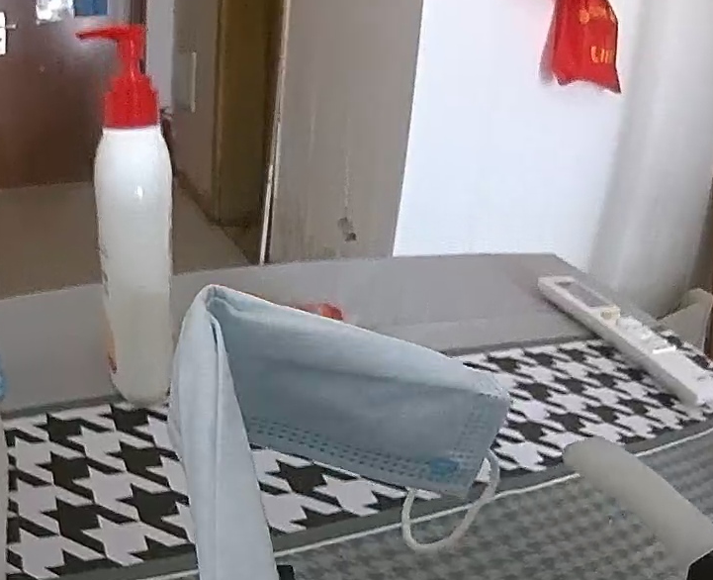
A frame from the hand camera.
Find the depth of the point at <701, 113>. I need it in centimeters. 179.8 centimeters.
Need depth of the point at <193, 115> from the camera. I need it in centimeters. 307.1 centimeters.
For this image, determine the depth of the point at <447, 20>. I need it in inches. 51.1 inches.
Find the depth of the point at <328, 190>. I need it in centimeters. 179.0 centimeters.
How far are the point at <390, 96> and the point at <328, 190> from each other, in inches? 17.0 inches.
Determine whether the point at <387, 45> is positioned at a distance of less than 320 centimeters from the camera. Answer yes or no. Yes.
